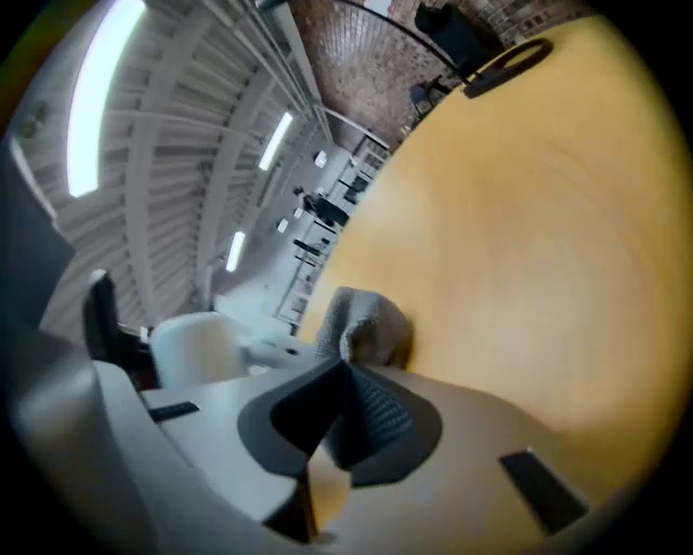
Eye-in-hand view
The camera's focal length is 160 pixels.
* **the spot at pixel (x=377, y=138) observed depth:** 3.36 m
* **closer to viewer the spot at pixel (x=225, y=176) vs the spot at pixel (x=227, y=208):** The spot at pixel (x=225, y=176)
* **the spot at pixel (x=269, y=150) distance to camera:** 2.55 m
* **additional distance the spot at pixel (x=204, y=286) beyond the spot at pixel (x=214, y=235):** 0.71 m
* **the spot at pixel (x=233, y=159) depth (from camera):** 2.01 m
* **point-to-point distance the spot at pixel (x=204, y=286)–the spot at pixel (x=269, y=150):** 3.58 m
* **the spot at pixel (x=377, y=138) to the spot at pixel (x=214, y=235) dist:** 4.37 m
